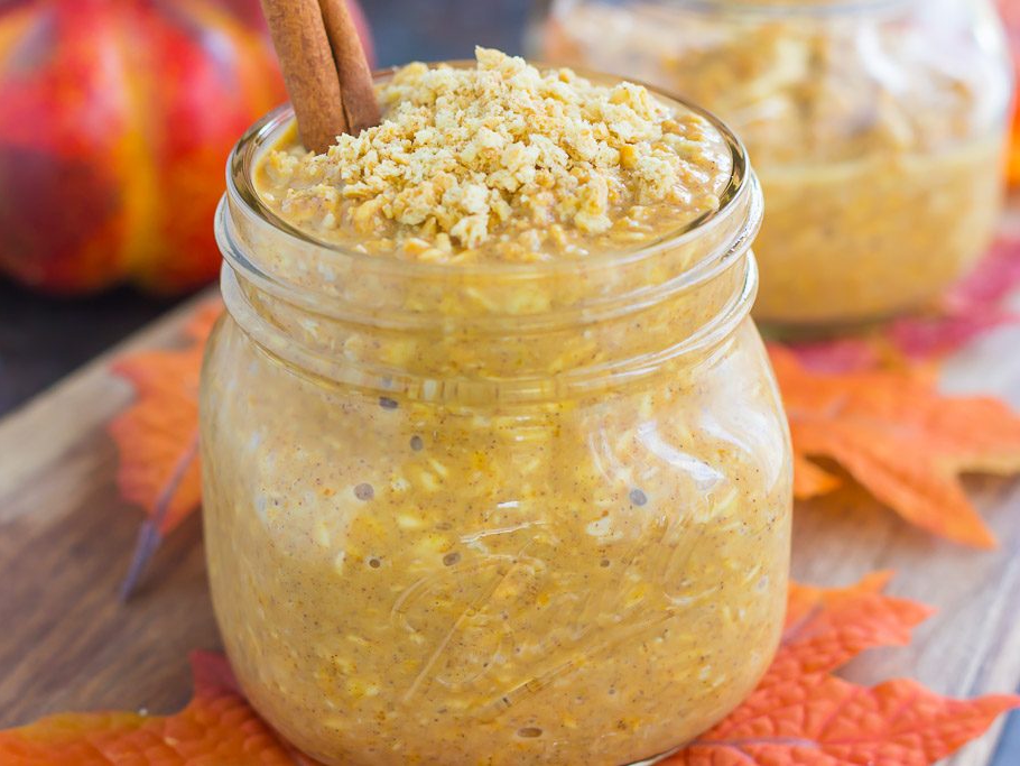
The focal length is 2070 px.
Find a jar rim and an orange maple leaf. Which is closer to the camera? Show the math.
Jar rim: at (491, 268), depth ≈ 26.6 cm
Orange maple leaf: at (161, 436), depth ≈ 38.7 cm
Comparison: 26.6 < 38.7
Closer: jar rim
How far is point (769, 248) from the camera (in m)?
0.42
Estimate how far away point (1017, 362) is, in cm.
42.7
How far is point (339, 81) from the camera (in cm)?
30.2
